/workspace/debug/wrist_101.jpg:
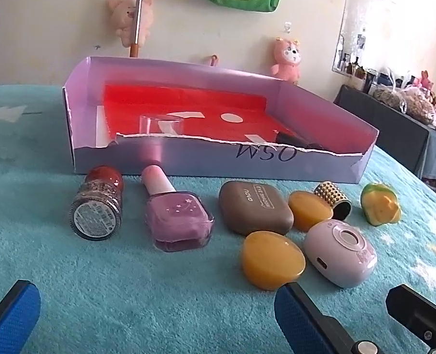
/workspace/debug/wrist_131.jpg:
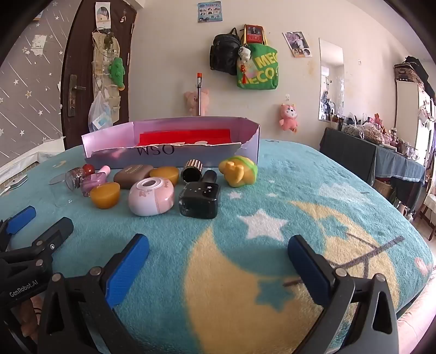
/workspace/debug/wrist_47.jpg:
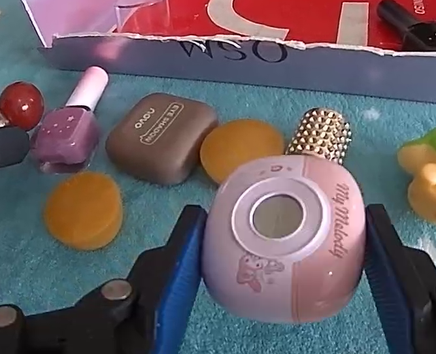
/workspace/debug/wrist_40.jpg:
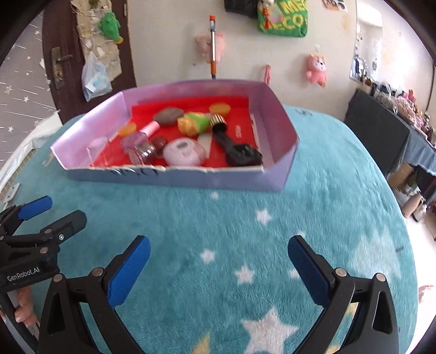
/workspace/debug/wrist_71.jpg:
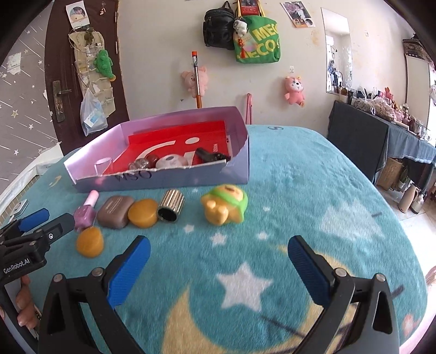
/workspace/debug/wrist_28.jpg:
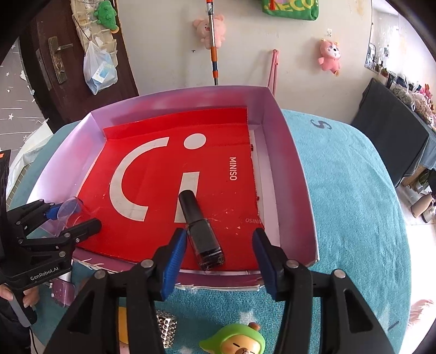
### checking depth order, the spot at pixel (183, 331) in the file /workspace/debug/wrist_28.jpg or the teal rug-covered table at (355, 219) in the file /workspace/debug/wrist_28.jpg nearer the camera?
the spot at pixel (183, 331) in the file /workspace/debug/wrist_28.jpg

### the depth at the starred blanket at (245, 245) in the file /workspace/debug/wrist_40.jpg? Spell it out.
thirteen centimetres

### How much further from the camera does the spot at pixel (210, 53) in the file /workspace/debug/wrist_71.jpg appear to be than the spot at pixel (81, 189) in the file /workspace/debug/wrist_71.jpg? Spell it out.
seventy centimetres

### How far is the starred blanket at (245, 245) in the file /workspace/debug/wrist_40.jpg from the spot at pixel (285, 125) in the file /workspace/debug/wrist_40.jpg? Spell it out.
thirteen centimetres

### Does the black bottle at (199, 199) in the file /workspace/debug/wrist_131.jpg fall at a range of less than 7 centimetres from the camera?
no

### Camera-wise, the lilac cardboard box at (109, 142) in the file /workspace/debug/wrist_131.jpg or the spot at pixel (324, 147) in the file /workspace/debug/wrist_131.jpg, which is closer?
the lilac cardboard box at (109, 142) in the file /workspace/debug/wrist_131.jpg

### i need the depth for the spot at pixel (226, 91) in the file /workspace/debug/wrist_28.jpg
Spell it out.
twenty-one centimetres

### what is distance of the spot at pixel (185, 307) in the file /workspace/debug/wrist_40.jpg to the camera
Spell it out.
ten centimetres

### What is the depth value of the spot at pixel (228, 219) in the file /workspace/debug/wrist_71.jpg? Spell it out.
fifteen centimetres

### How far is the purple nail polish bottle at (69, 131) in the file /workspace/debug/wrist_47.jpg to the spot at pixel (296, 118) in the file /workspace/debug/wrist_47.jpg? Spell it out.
twelve centimetres

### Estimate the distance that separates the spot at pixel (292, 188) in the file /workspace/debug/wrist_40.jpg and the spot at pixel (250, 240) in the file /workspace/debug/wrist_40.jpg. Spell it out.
eight centimetres

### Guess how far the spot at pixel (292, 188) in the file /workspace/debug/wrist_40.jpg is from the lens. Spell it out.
seventeen centimetres

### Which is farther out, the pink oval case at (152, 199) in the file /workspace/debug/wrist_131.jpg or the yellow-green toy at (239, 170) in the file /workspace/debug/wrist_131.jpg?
the yellow-green toy

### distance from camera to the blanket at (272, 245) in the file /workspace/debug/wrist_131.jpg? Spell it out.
eleven centimetres

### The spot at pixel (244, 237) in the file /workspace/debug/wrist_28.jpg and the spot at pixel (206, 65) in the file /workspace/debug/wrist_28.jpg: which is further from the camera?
the spot at pixel (206, 65) in the file /workspace/debug/wrist_28.jpg

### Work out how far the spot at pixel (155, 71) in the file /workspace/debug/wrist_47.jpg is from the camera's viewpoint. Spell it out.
twenty-four centimetres

